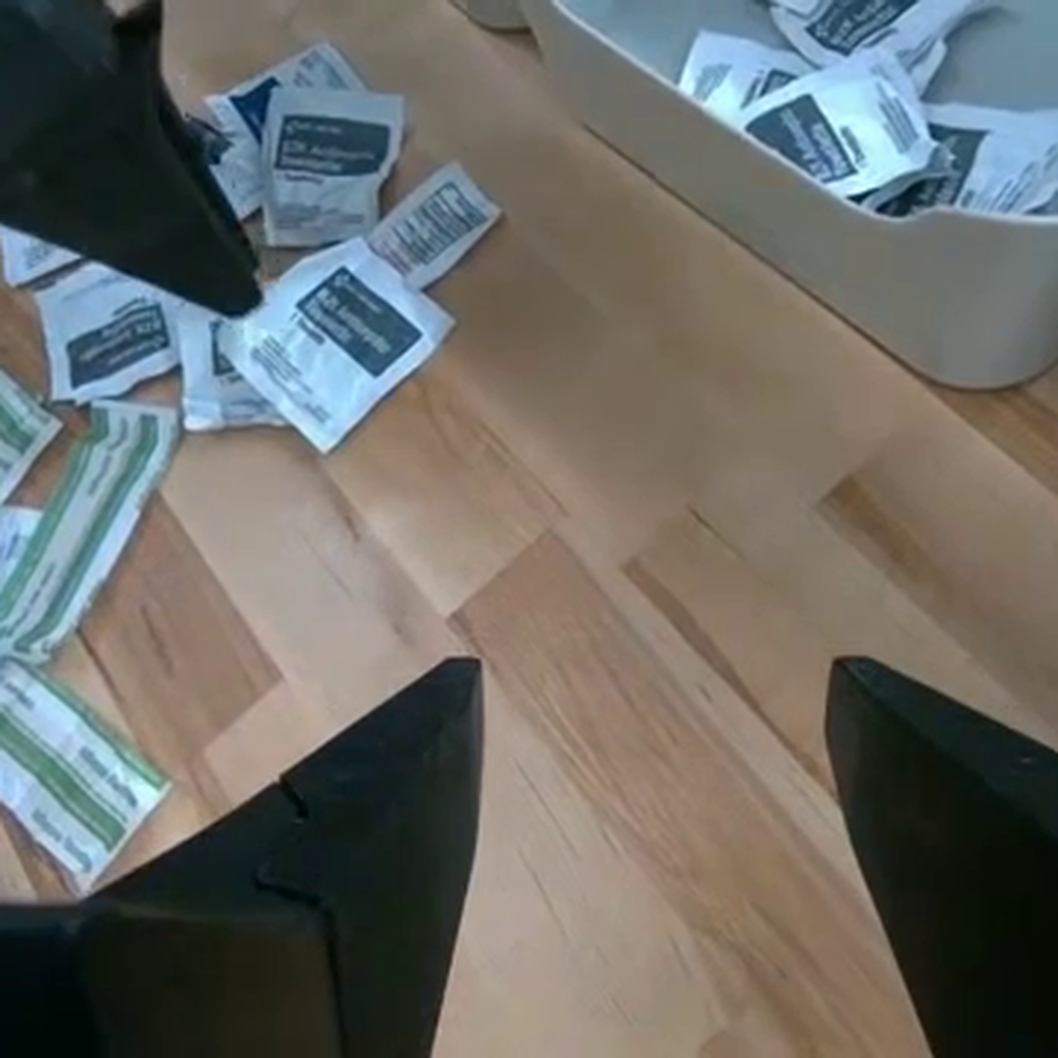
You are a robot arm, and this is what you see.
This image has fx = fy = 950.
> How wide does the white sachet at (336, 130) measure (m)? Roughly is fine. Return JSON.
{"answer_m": 0.04}
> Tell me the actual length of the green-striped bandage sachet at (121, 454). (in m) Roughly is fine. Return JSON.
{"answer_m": 0.08}
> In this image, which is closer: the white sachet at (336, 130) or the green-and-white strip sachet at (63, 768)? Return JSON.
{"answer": "green-and-white strip sachet"}
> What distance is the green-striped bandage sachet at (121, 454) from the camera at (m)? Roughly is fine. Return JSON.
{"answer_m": 0.30}
